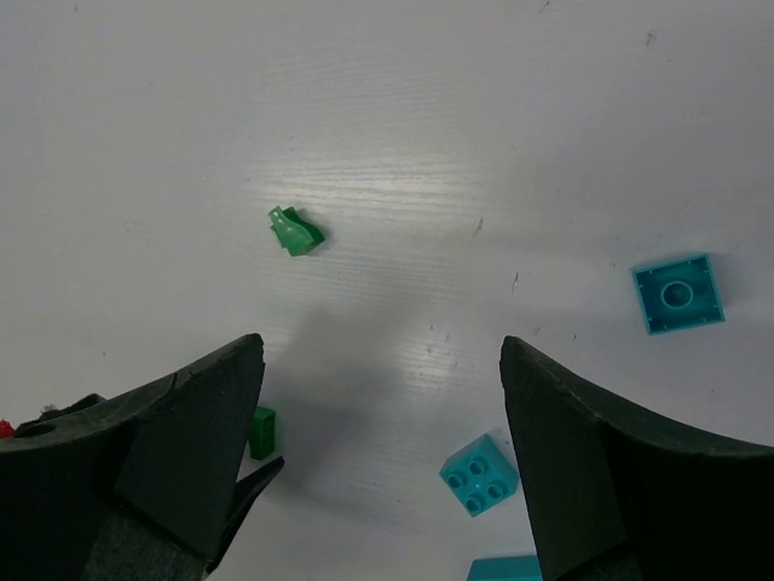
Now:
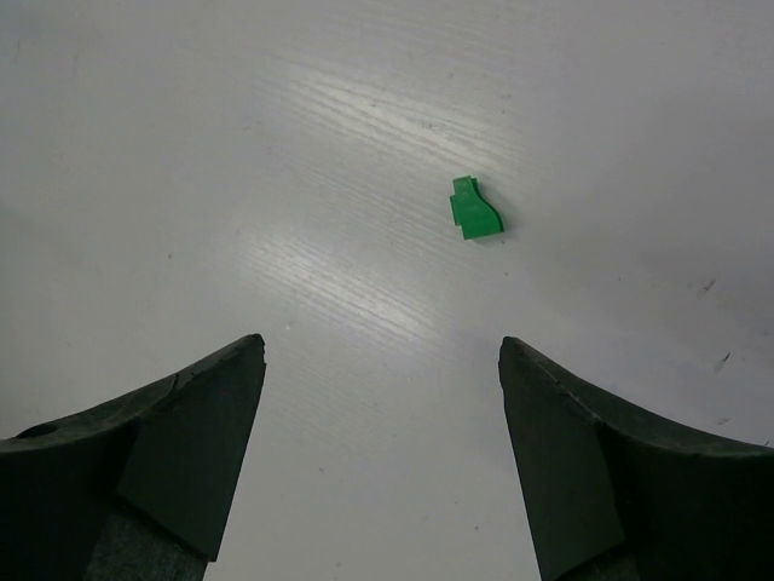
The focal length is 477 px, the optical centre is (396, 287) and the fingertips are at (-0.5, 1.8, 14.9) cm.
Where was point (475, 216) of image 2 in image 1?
[291, 236]
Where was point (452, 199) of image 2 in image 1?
[274, 228]
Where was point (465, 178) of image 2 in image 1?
[275, 209]
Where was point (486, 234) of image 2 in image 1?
[308, 248]
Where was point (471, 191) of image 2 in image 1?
[283, 218]
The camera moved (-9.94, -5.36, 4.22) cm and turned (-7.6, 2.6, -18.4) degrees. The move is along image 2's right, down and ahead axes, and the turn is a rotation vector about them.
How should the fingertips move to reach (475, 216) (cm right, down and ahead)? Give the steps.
Same point in image 1: (291, 236)
Lens distortion: small
Corrected for the turn = (291, 236) rotated by (7.6, -2.6, 18.4) degrees = (298, 135)
Shift in x = 298 - 475 = -177 px
Pixels from centre = 298 - 396 = -98 px
Depth = (focal length * move right - pixels from centre * move ahead) / shift = (477 * (-9.94) - (-98) * 4.22) / (-177) = (-4741.38 - (-413.56)) / (-177) = -4327.82 / (-177) = 24.5 cm
Right of the camera = (x - centre x) * depth / focal length = (475 - 396) * 24.5 / 477 = 4.1 cm
Down from the camera = (y - centre y) * depth / focal length = (216 - 287) * 24.5 / 477 = -3.6 cm
Offset = (right, down, depth) - fingertips = (4.1, -3.6, 24.5) - (-0.5, 1.8, 14.9) = (4.6, -5.4, 9.6) cm
Between the fingers? no
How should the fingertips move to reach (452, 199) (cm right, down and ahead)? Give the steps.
Same point in image 1: (274, 228)
Lens distortion: small
Corrected for the turn = (274, 228) rotated by (7.6, -2.6, 18.4) degrees = (283, 121)
Shift in x = 283 - 452 = -169 px
Pixels from centre = 283 - 396 = -113 px
Depth = (focal length * move right - pixels from centre * move ahead) / shift = (477 * (-9.94) - (-113) * 4.22) / (-169) = (-4741.38 - (-476.86)) / (-169) = -4264.52 / (-169) = 25.2 cm
Right of the camera = (x - centre x) * depth / focal length = (452 - 396) * 25.2 / 477 = 3.0 cm
Down from the camera = (y - centre y) * depth / focal length = (199 - 287) * 25.2 / 477 = -4.6 cm
Offset = (right, down, depth) - fingertips = (3.0, -4.6, 25.2) - (-0.5, 1.8, 14.9) = (3.5, -6.4, 10.3) cm
Between the fingers? no
